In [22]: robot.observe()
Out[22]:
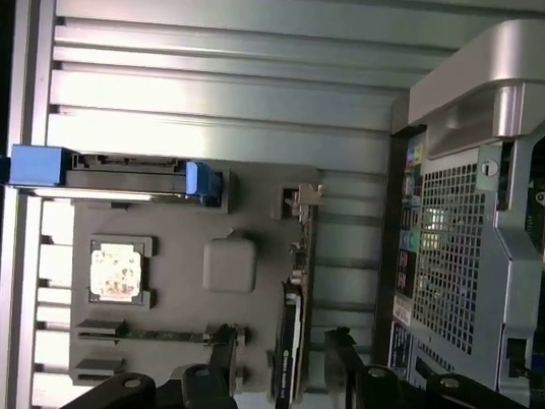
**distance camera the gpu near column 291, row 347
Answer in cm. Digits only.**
28.5

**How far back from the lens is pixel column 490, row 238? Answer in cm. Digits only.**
22.0

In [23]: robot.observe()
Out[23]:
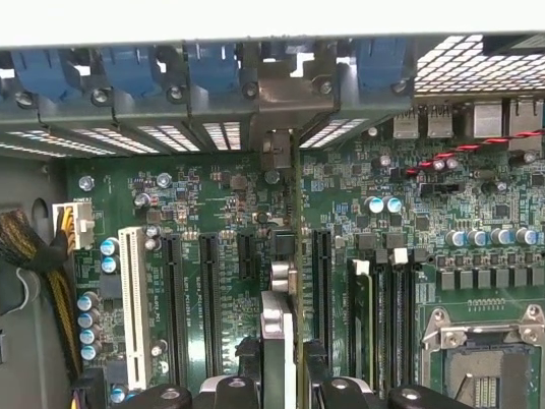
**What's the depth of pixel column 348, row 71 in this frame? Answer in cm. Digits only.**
11.1

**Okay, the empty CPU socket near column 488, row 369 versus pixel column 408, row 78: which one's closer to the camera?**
pixel column 408, row 78

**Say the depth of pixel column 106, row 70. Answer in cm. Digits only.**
9.5

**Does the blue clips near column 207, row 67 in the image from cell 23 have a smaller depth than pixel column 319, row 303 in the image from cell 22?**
yes

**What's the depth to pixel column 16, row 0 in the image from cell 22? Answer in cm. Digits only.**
36.4

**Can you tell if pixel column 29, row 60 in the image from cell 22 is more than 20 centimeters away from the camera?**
yes

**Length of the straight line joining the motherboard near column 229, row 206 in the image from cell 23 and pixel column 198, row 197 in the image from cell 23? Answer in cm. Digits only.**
1.7

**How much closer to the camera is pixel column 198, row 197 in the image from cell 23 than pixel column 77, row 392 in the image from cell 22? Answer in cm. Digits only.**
13.9

